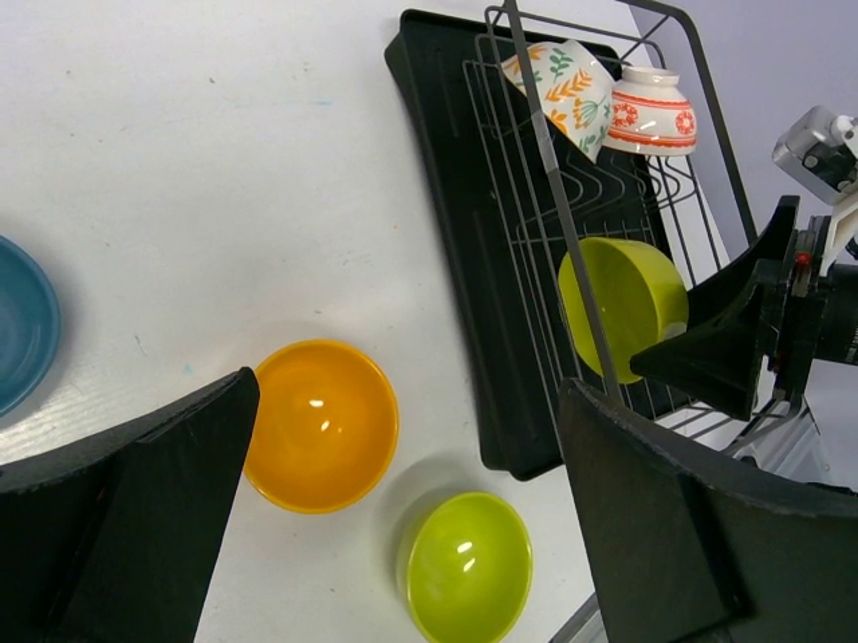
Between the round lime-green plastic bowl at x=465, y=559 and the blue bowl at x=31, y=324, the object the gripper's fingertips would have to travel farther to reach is the round lime-green plastic bowl.
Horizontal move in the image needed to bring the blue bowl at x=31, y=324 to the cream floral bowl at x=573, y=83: right.
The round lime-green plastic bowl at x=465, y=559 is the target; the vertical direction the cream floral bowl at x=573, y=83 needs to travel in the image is down.
